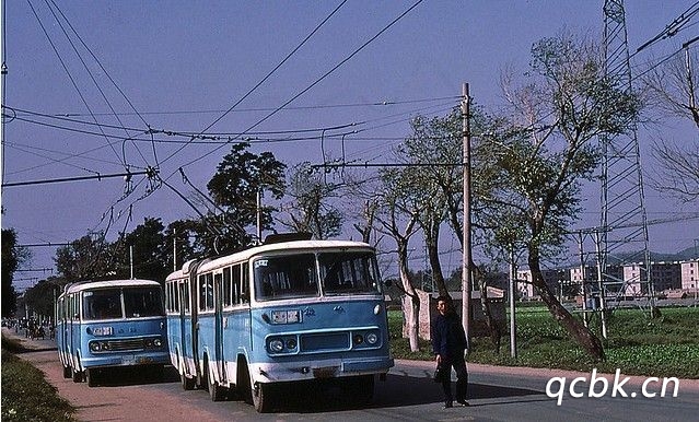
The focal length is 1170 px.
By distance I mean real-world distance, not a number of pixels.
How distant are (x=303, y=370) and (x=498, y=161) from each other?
20.0 metres

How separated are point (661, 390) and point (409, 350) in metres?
28.2

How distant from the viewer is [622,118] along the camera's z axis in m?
34.8

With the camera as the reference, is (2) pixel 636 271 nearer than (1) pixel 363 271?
No

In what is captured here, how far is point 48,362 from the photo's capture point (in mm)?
51969

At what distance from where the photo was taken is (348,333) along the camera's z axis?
18.6m

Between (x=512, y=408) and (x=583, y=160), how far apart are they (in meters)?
18.4

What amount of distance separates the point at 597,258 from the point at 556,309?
1185 centimetres

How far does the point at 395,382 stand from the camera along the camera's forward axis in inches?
1019

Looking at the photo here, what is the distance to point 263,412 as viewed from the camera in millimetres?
19234

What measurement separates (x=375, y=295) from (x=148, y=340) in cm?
1300

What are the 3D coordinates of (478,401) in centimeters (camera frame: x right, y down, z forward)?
(211, 311, 1917)

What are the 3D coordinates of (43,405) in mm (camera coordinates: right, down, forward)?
(-5430, 3442, 20828)

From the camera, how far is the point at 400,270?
4759 cm

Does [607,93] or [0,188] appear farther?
[607,93]

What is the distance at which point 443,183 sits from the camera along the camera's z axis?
39.9m

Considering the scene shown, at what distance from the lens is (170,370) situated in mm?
38656

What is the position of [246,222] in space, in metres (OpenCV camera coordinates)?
(-4.82, 0.54, 55.09)

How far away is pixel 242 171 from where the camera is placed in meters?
56.5

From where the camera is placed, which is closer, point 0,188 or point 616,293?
point 0,188

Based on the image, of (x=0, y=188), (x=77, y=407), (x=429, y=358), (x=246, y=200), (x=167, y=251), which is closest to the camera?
(x=0, y=188)

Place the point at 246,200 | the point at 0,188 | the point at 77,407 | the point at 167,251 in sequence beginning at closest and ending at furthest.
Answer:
the point at 0,188, the point at 77,407, the point at 246,200, the point at 167,251

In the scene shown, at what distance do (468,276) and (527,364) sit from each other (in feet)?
14.9
